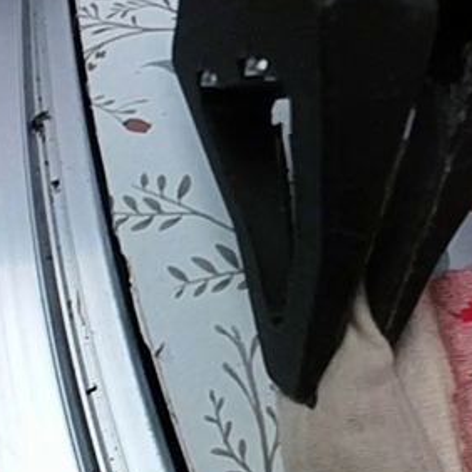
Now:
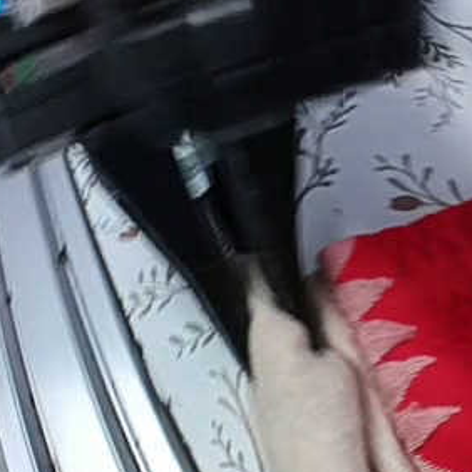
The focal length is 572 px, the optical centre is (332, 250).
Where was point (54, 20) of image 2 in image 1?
out of view
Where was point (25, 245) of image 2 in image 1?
out of view
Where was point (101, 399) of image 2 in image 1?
[54, 317]
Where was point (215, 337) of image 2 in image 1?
[231, 285]
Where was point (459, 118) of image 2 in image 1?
out of view
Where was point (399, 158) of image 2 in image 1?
hidden
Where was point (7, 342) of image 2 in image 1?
out of view
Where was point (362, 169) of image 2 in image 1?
hidden
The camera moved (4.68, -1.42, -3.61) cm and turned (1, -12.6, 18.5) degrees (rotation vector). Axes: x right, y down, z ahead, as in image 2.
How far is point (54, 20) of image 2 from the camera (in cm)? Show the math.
Same point in image 1: out of view, so can't triangulate
Estimated depth ≈ 10.4 cm
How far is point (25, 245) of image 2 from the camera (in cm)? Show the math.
Same point in image 1: out of view, so can't triangulate
Estimated depth ≈ 21.7 cm
